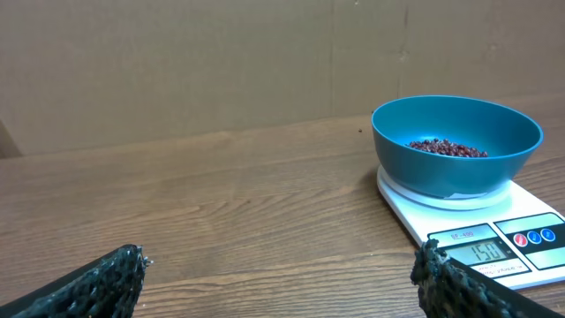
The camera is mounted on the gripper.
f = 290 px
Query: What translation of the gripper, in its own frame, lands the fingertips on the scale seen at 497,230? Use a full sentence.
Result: Shift 21.6 cm to the right, 11.7 cm down and 15.6 cm forward.
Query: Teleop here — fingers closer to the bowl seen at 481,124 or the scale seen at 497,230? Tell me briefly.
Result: It's the scale.
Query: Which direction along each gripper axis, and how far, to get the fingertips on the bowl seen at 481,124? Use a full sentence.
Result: The gripper should go 25.3 cm to the right, 4.8 cm down and 27.6 cm forward.
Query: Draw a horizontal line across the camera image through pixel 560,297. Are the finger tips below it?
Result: No.
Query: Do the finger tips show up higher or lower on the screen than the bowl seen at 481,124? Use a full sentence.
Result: The finger tips are lower in the photo.
